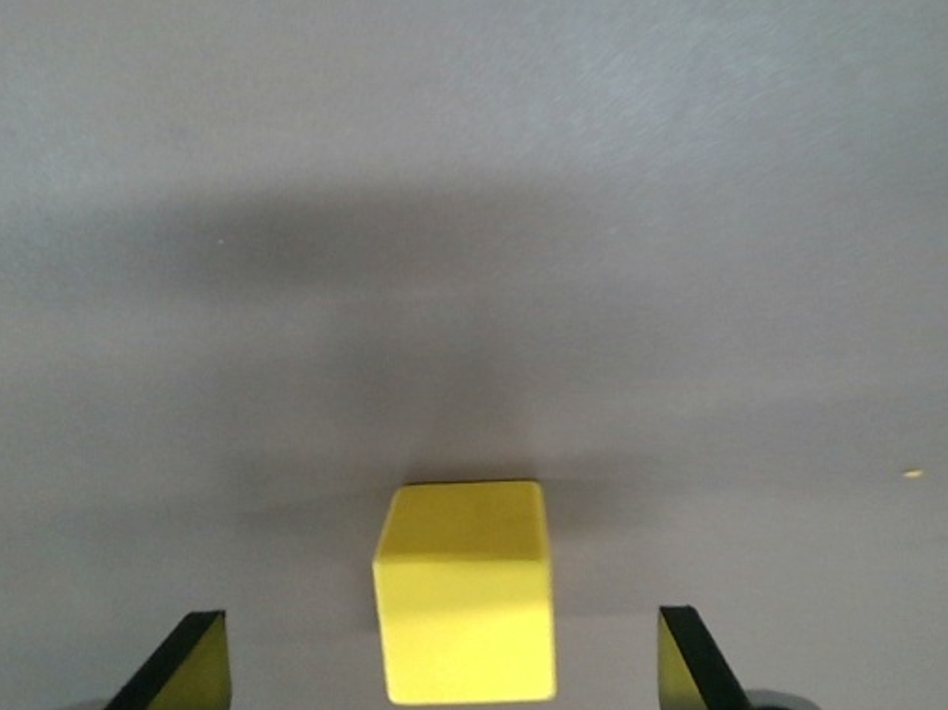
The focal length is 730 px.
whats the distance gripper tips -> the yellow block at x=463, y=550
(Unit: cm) 4.7 cm
